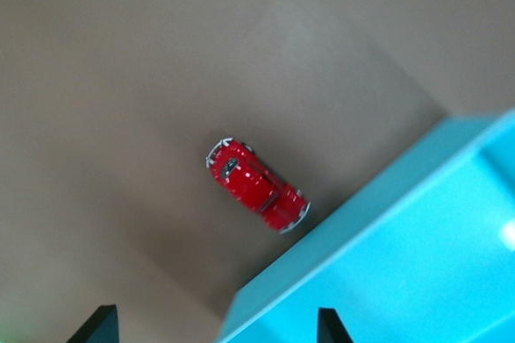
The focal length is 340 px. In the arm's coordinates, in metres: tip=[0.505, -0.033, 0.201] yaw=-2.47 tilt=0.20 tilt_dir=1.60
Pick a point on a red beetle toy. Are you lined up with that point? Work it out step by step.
Red beetle toy: at (234, 165)
Going straight down, the gripper lands at: (250, 209)
Error right in the image ~ -0.015 m
Error up in the image ~ 0.042 m
Image right, in the arm's axes = (cos(yaw), sin(yaw)) = (cos(-2.47), sin(-2.47)) = (-0.783, -0.622)
Image up, in the arm's axes = (-sin(yaw), cos(yaw)) = (0.622, -0.783)
Move = error right * image right + error up * image up = -0.015 * (-0.783, -0.622) + 0.042 * (0.622, -0.783) = (0.038, -0.024) m
New position = tip + move = (0.505, -0.033) + (0.038, -0.024) = (0.543, -0.057) m
Length of the move = sqrt(0.038**2 + (-0.024)**2) = 0.045 m
Lined up (within 0.02 m)? 0.045 >= 0.02, so no
